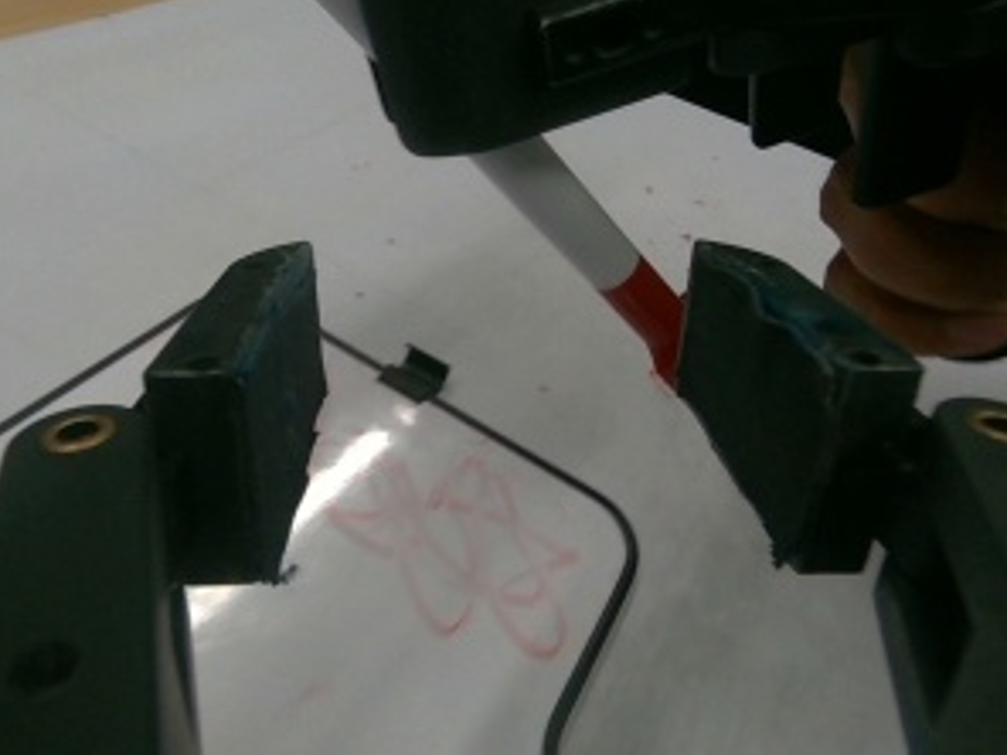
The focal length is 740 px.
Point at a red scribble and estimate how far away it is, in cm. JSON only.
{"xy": [474, 559], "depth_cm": 19.3}
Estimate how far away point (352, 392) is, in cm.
22.6
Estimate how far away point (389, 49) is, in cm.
8.8
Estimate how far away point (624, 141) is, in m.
0.397
